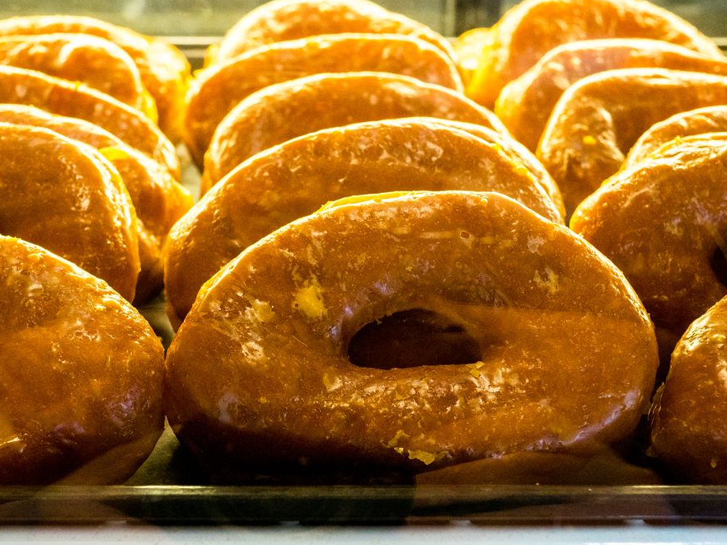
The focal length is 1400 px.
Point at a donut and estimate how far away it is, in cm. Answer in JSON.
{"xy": [410, 408], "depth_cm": 30.3}
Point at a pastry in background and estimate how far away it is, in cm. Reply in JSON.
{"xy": [568, 26], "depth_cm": 48.7}
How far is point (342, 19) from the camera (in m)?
0.50
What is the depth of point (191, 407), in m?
0.31
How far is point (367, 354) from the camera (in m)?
0.32
